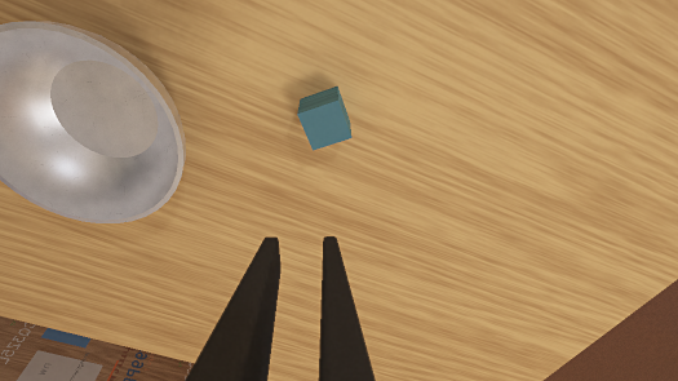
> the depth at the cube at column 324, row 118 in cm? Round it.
22
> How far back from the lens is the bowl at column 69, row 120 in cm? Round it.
24
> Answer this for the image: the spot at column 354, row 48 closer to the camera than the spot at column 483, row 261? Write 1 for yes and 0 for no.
1
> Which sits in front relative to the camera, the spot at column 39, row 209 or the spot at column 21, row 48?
spot at column 21, row 48
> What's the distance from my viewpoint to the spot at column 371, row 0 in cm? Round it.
21
